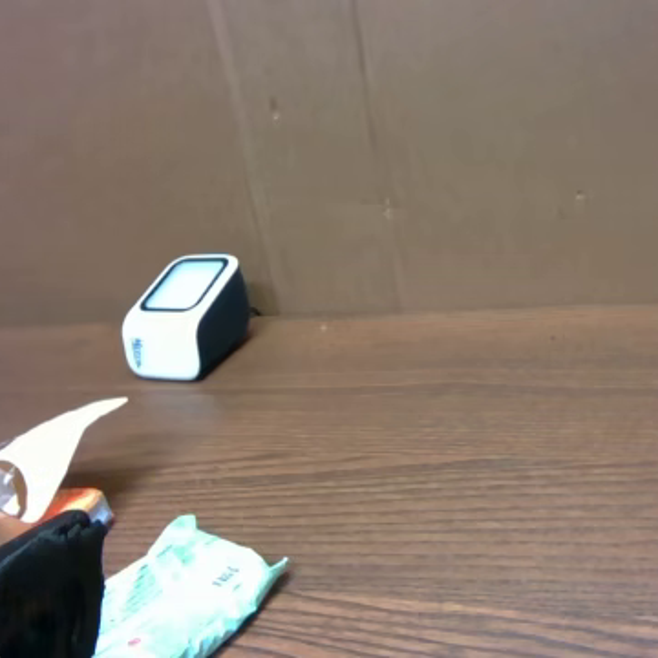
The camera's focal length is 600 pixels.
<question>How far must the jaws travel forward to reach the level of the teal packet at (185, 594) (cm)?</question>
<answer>14.9 cm ahead.</answer>
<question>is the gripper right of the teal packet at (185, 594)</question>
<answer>Yep.</answer>
